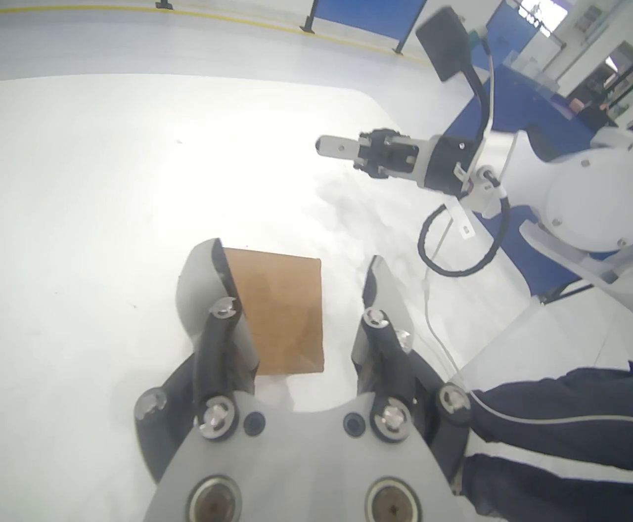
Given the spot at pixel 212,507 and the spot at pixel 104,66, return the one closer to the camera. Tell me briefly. The closer one is the spot at pixel 212,507.
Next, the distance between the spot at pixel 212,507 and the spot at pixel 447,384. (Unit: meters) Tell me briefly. Around 0.073m, point to point.
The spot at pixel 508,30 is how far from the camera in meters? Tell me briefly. Estimated at 2.979m.
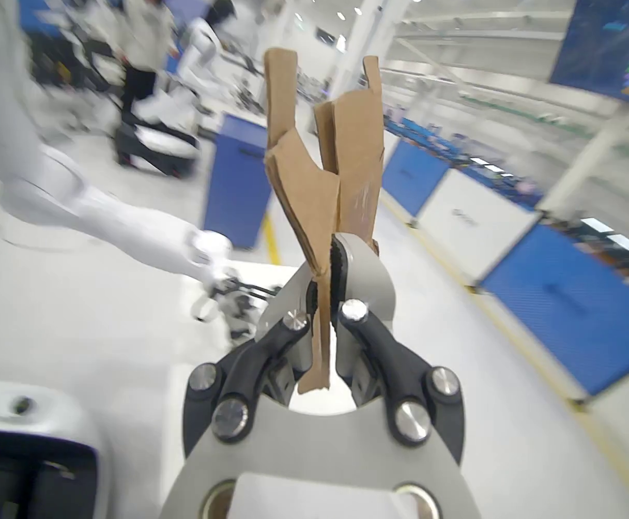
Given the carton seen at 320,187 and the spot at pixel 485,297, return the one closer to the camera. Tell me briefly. The closer one is the carton seen at 320,187.
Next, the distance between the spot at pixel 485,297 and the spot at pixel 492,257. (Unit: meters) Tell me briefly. Around 0.494m, point to point.
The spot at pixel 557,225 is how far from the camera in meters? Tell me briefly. Estimated at 2.404m.
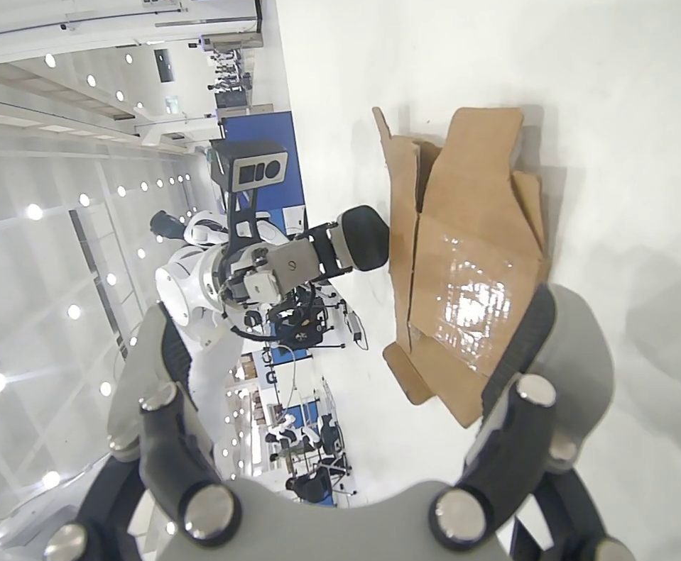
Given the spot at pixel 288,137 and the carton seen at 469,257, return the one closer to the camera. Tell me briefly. The closer one is the carton seen at 469,257.
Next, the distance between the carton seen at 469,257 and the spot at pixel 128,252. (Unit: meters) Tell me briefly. Around 7.598m, point to point.
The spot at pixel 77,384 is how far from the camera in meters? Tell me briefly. Estimated at 4.853m.
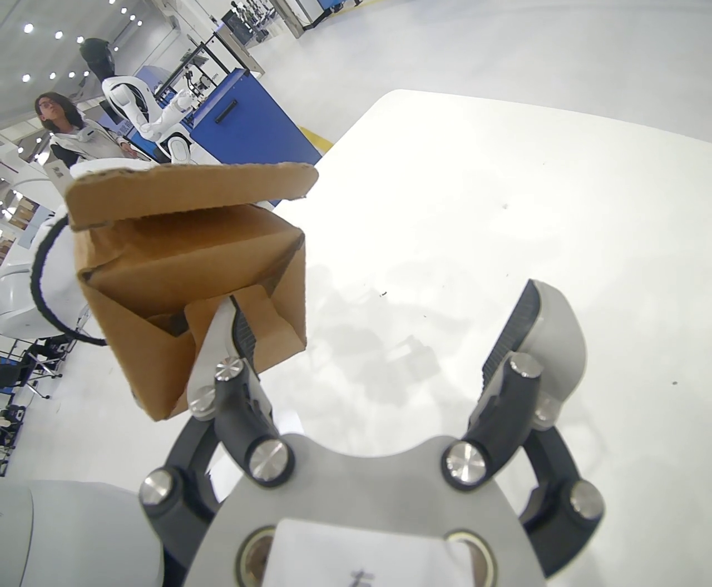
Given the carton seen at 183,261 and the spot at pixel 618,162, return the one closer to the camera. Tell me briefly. The closer one is the carton seen at 183,261.
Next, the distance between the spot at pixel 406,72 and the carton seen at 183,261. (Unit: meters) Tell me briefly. Around 2.752m, point to point.
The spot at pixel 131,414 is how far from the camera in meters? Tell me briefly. Estimated at 2.102m.
